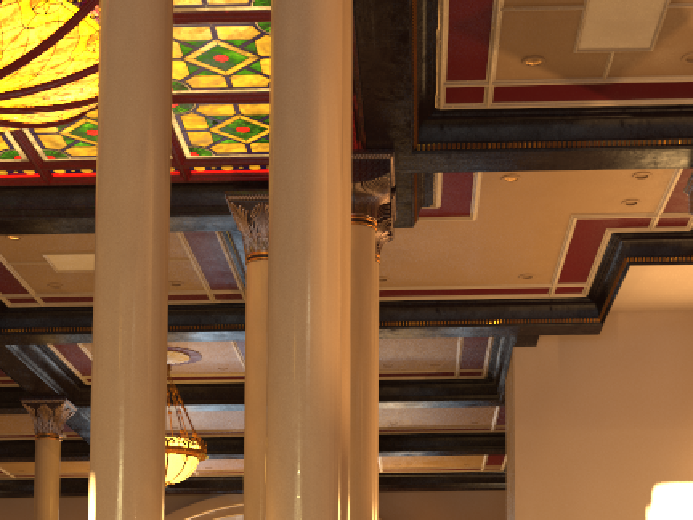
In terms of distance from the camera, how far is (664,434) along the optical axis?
56.0 feet

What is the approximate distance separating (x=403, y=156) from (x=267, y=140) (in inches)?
48.4

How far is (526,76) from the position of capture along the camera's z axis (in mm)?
11305

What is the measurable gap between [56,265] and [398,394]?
21.2 feet

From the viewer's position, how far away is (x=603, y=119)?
11840 millimetres

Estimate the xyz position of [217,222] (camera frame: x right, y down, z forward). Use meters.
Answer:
(-1.21, -0.32, 13.40)

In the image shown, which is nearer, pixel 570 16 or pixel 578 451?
pixel 570 16

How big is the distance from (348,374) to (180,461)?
11174 millimetres

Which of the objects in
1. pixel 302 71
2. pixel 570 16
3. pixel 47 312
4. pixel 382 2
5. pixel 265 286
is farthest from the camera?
pixel 47 312

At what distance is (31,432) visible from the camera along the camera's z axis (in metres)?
23.7

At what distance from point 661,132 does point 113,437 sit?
672 cm

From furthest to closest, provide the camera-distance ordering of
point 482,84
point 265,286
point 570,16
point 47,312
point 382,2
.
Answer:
point 47,312
point 265,286
point 482,84
point 570,16
point 382,2

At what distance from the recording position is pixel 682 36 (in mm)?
10704

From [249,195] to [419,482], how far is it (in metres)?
15.8

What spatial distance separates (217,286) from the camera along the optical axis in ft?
53.2

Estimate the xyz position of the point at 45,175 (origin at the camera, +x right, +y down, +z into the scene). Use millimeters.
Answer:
(-2685, -703, 13004)

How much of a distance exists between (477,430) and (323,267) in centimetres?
1746

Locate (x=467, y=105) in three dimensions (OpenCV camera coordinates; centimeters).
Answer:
(95, -120, 1176)

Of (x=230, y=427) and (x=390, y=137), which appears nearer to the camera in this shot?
(x=390, y=137)

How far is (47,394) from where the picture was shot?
19.8 metres

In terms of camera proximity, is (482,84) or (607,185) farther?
(607,185)

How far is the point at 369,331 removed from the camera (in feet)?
37.9

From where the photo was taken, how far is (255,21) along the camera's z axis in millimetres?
10366
